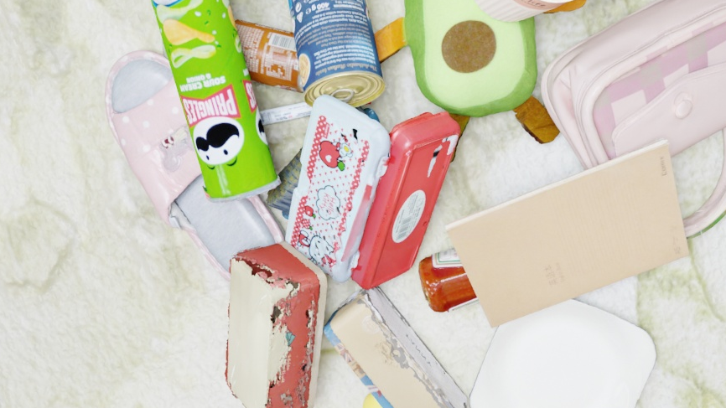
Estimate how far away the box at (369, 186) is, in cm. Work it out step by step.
Edges: (406, 120), (369, 288)
Actual size across the view ≈ 16.4 cm
Size in pixels = √((406 - 369)² + (288 - 120)²) = 172 px
Focal length ≈ 770 px
Distance from the camera = focal length · actual size / size in pixels = 770 · 16.4 / 172 = 73.4 cm
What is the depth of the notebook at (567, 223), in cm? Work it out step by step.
Edges: (468, 278), (678, 197)
Actual size across the view ≈ 21.3 cm
Size in pixels = √((678 - 468)² + (278 - 197)²) = 225 px
Distance from the camera = focal length · actual size / size in pixels = 770 · 21.3 / 225 = 72.9 cm
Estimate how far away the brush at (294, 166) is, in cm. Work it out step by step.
Edges: (368, 106), (272, 207)
Actual size across the view ≈ 14.2 cm
Size in pixels = √((368 - 272)² + (207 - 106)²) = 139 px
Distance from the camera = focal length · actual size / size in pixels = 770 · 14.2 / 139 = 78.7 cm
